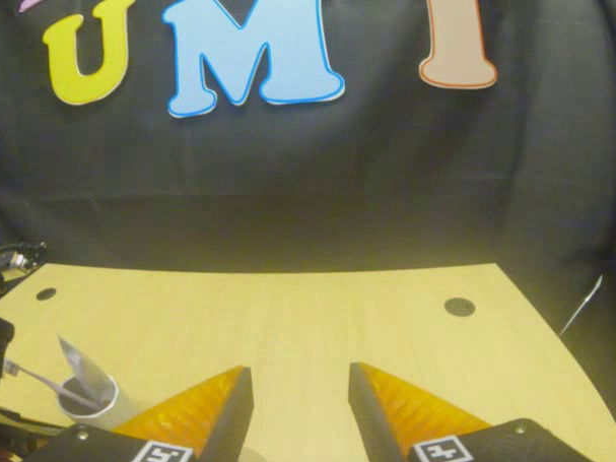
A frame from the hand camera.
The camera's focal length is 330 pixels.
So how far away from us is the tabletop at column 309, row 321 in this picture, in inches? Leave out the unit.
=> 18.5
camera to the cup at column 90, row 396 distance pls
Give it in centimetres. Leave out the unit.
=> 22.3
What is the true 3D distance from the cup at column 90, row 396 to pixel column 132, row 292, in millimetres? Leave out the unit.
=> 348
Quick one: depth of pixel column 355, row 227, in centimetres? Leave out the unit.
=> 59.1
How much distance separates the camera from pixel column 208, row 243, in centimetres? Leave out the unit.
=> 65.2
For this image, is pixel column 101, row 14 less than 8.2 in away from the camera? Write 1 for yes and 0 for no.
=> 0
